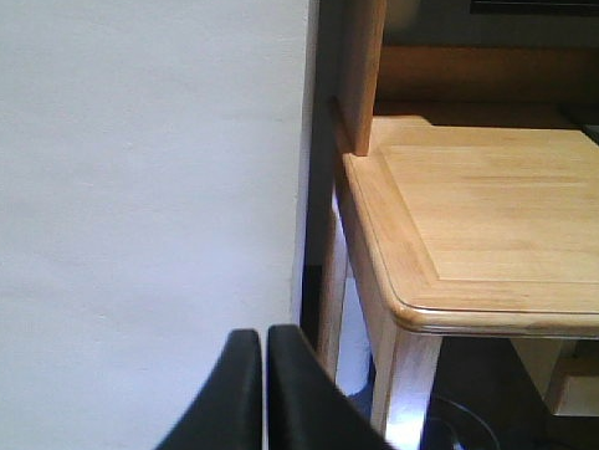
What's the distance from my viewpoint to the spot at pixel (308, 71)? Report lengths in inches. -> Looks like 26.7 inches.
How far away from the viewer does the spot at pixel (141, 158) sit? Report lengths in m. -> Looks like 0.719 metres.
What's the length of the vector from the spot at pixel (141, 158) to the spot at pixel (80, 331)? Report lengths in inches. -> 10.9 inches
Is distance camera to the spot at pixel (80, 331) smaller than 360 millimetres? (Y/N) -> N
